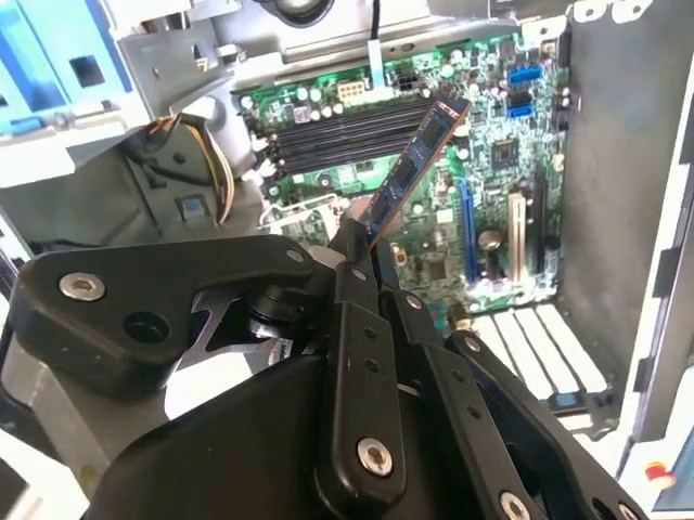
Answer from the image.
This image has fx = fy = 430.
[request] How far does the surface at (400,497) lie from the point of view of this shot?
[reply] 60 mm
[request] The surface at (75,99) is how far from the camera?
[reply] 172 mm
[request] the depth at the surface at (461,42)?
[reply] 304 mm
